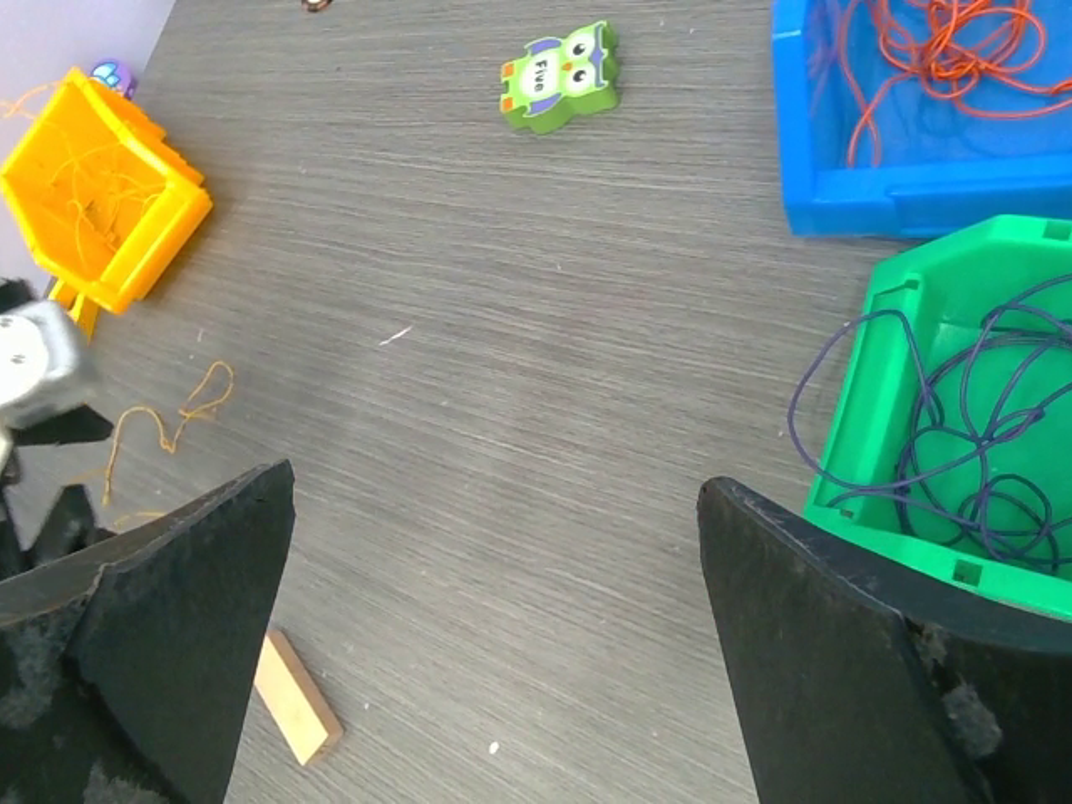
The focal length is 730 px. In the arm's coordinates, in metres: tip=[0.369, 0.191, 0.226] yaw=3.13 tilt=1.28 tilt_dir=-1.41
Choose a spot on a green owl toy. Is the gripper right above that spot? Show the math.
Green owl toy: pixel (558, 82)
Going straight down, the gripper lands at: (720, 585)
Offset right in the picture ≈ -0.059 m
Offset up in the picture ≈ 0.284 m
Picture right, in the arm's axes = (cos(yaw), sin(yaw)) = (cos(3.13), sin(3.13)) = (-1.000, 0.012)
Picture up, in the arm's axes = (-sin(yaw), cos(yaw)) = (-0.012, -1.000)
Move = offset right * picture right + offset up * picture up = -0.059 * (-1.000, 0.012) + 0.284 * (-0.012, -1.000) = (0.056, -0.285) m
Target = tip + move = (0.369, 0.191) + (0.056, -0.285) = (0.425, -0.094) m
Length of the move = sqrt(0.056^2 + (-0.285)^2) = 0.290 m
Lined up (within 0.02 m)? 0.290 >= 0.02, so no
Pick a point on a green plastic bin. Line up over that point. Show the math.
Green plastic bin: pixel (958, 275)
Going straight down, the gripper lands at: (720, 585)
Offset right in the picture ≈ 0.108 m
Offset up in the picture ≈ 0.101 m
Picture right, in the arm's axes = (cos(yaw), sin(yaw)) = (cos(3.13), sin(3.13)) = (-1.000, 0.012)
Picture up, in the arm's axes = (-sin(yaw), cos(yaw)) = (-0.012, -1.000)
Move = offset right * picture right + offset up * picture up = 0.108 * (-1.000, 0.012) + 0.101 * (-0.012, -1.000) = (-0.109, -0.100) m
Target = tip + move = (0.369, 0.191) + (-0.109, -0.100) = (0.260, 0.091) m
Length of the move = sqrt((-0.109)^2 + (-0.100)^2) = 0.148 m
Lined up before the move (within 0.02 m)? 0.148 >= 0.02, so no
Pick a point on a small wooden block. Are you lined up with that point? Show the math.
Small wooden block: pixel (312, 729)
Going straight down, the gripper lands at: (720, 585)
Offset right in the picture ≈ -0.221 m
Offset up in the picture ≈ -0.068 m
Picture right, in the arm's axes = (cos(yaw), sin(yaw)) = (cos(3.13), sin(3.13)) = (-1.000, 0.012)
Picture up, in the arm's axes = (-sin(yaw), cos(yaw)) = (-0.012, -1.000)
Move = offset right * picture right + offset up * picture up = -0.221 * (-1.000, 0.012) + (-0.068) * (-0.012, -1.000) = (0.222, 0.065) m
Target = tip + move = (0.369, 0.191) + (0.222, 0.065) = (0.591, 0.256) m
Length of the move = sqrt(0.222^2 + 0.065^2) = 0.231 m
Lined up (within 0.02 m)? 0.231 >= 0.02, so no
